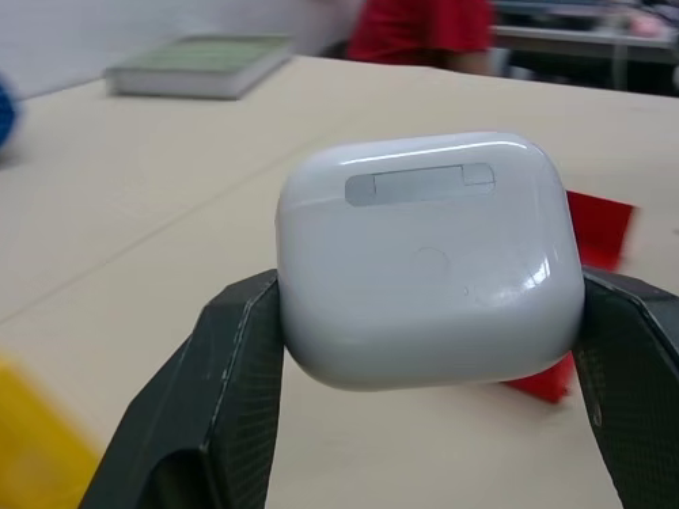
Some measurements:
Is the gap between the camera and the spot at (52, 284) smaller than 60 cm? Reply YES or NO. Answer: YES
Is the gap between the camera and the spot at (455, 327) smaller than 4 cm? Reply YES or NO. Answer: NO
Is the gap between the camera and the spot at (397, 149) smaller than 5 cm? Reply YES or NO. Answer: NO
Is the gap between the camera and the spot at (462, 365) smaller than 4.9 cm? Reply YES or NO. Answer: NO
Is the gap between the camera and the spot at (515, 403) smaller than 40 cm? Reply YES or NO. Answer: YES
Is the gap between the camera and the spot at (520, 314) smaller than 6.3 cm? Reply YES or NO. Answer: NO
